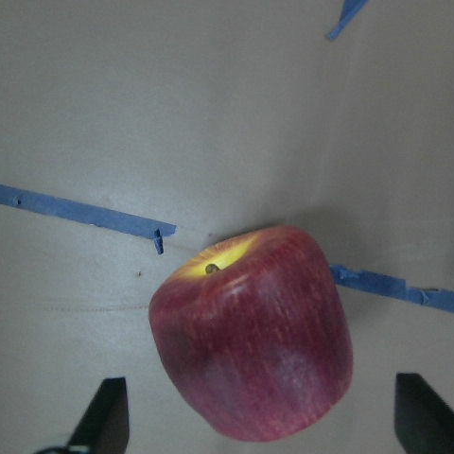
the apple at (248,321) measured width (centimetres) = 6.8
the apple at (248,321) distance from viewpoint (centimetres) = 14.2
